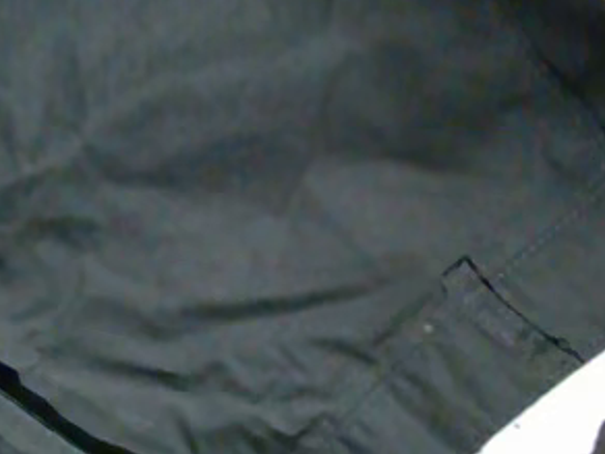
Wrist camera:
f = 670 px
**Question:** depth from camera for the spot at column 506, row 280
Report lengths in cm. Digits only.
**Answer:** 23.9

**Question:** The spot at column 289, row 301 — depth, in cm? Digits only.
**Answer:** 25.0

**Question:** If I'm looking through this camera, how far away is the spot at column 199, row 338, in cm? Digits only.
**Answer:** 25.5

**Question:** At what distance from the camera does the spot at column 129, row 378 appear, in cm? Digits only.
**Answer:** 25.9

**Question:** How far away does the spot at column 19, row 305 sit from the point where this was shot, in cm? Digits only.
**Answer:** 26.6

**Question:** What depth does the camera see the spot at column 307, row 210 at, in cm? Digits only.
**Answer:** 24.9

